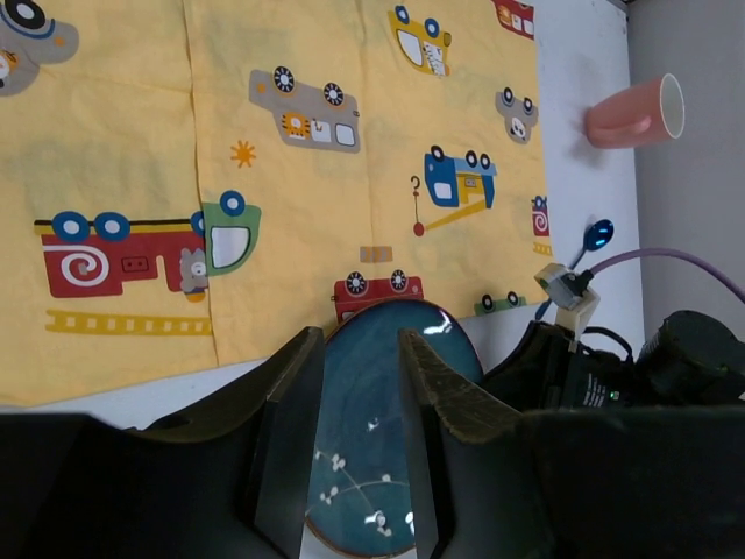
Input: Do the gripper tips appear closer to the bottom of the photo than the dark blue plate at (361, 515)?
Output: No.
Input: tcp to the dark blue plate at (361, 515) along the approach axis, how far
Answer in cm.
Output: Approx. 0.6cm.
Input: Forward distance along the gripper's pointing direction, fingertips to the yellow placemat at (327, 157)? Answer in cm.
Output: Approx. 23.4cm.
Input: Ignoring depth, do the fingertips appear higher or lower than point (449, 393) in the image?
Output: Higher.
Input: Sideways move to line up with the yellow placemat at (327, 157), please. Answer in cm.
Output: 3.3cm left.
